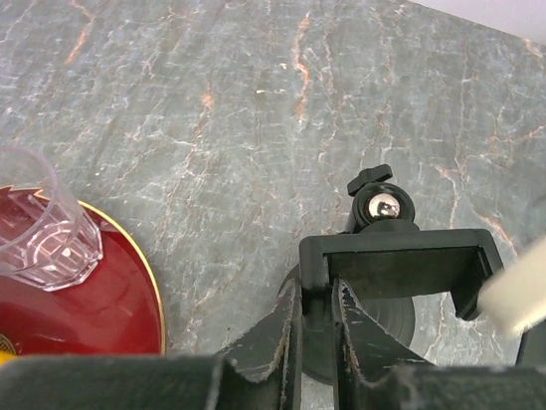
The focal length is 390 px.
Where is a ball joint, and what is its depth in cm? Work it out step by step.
Position in the image: (383, 206)
Opposite edges: (368, 205), (399, 205)
Size in pixels = 399 − 368 = 31 px
Actual size ≈ 1.3 cm
Distance from the camera = focal length × actual size ÷ size in pixels = 390 × 1.3 ÷ 31 = 16.4 cm
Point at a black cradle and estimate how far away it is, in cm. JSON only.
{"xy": [403, 263], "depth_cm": 14.7}
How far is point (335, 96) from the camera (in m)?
0.43
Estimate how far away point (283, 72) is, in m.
0.44
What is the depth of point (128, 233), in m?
0.34
